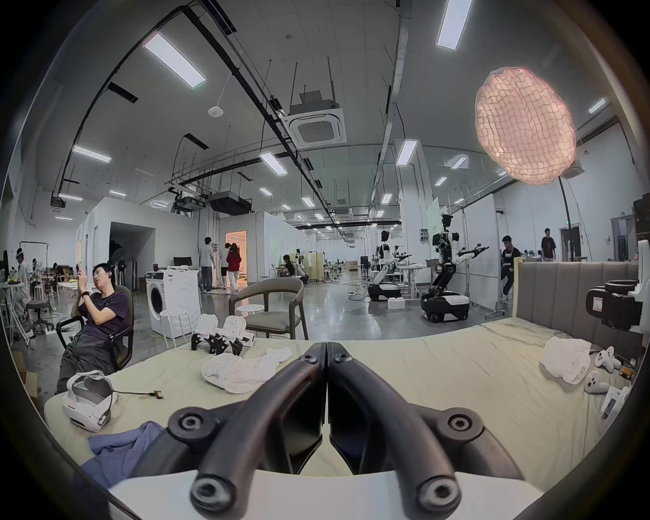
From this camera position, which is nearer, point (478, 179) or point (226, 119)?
point (226, 119)

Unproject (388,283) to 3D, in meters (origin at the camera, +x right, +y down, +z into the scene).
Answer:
(1.395, 0.517, 4.107)

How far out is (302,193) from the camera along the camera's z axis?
7.645 metres

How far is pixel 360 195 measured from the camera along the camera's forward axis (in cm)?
802.8

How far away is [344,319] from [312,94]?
5.169 m

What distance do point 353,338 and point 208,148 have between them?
7154 mm

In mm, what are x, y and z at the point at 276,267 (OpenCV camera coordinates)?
(-1894, 271, 7311)

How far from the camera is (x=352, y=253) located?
300.20 inches

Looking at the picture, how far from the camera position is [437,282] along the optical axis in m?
2.460

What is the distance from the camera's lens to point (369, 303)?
12.770 feet

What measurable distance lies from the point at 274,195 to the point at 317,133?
17.214 feet

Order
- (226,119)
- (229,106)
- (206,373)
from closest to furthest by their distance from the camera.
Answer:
(206,373)
(229,106)
(226,119)

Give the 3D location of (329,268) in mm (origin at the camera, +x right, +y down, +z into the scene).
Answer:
(174, 324, 7466)

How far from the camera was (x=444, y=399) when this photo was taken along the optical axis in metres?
0.388

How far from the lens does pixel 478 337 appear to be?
2.355 feet

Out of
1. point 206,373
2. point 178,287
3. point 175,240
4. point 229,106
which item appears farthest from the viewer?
point 175,240

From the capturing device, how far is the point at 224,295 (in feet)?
17.614

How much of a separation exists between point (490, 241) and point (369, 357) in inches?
108.81

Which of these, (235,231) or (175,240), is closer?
(175,240)

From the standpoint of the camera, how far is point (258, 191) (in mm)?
7561

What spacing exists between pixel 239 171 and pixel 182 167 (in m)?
2.545

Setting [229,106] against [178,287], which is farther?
[229,106]

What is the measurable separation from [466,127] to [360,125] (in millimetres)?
3463
